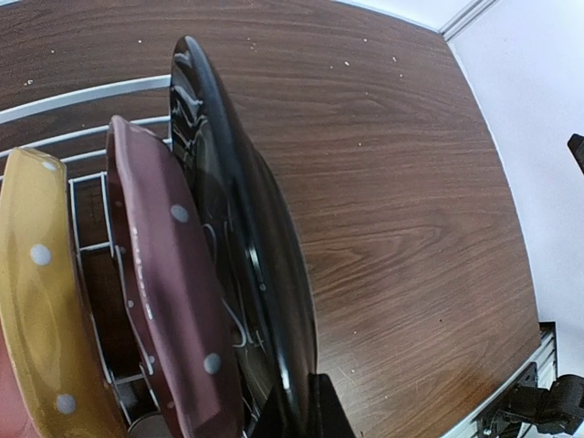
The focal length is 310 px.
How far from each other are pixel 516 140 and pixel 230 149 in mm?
668

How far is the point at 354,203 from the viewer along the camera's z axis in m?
0.341

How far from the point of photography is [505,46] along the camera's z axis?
0.477 meters

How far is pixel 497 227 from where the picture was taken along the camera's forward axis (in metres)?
0.452

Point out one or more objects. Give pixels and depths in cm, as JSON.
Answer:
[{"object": "maroon plate", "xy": [165, 302], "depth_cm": 7.3}, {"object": "yellow plate", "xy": [36, 302], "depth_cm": 6.3}, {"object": "black plate", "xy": [238, 229], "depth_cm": 7.1}]

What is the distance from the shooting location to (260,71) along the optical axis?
335 millimetres

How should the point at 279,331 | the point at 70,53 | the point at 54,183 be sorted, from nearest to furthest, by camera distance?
the point at 279,331 → the point at 54,183 → the point at 70,53

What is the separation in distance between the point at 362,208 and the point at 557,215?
1.466 feet

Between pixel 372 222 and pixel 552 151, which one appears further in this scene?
pixel 552 151

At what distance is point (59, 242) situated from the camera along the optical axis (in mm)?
79

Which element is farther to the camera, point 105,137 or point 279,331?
point 105,137

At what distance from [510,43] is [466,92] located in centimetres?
16.8

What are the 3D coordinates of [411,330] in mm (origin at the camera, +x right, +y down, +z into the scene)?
(131, 121, 334)

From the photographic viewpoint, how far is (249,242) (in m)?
0.069

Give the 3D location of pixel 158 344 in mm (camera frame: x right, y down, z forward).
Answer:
(-36, 30, 69)

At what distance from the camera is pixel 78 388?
66 mm

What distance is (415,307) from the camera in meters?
0.344

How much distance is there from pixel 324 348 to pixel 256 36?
383 mm
